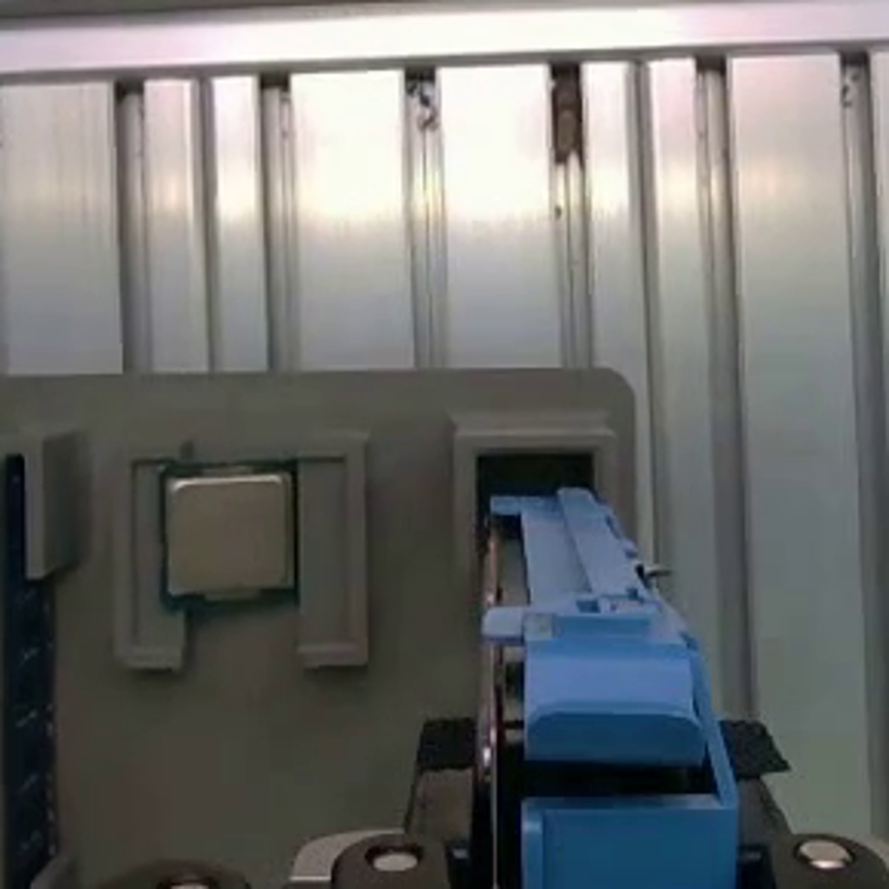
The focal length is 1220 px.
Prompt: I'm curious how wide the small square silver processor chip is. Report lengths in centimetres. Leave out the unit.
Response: 3.3

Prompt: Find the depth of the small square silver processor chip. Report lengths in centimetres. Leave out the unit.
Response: 31.4

